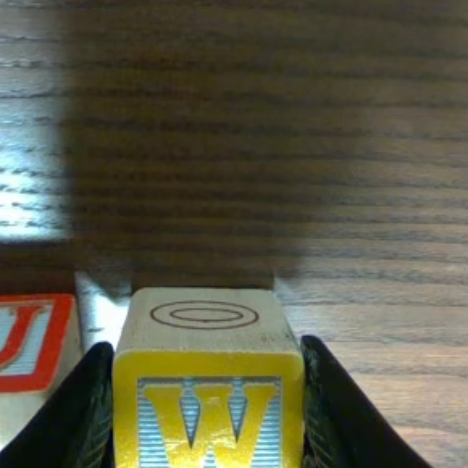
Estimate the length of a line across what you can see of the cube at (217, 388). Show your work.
True size ≈ 3.0 cm
Edges: (113, 388), (302, 388)
Size in the image = 302 - 113 = 189 px
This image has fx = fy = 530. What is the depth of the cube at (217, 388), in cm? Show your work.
Distance = focal length * true size / size in the image = 530 * 3.0 / 189 = 8.4 cm
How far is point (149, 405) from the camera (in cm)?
8.3
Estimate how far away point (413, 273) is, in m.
0.11
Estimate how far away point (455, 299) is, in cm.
11.5
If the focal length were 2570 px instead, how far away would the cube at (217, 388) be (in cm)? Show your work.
Distance = focal length * true size / size in the image = 2570 * 3.0 / 189 = 40.8 cm
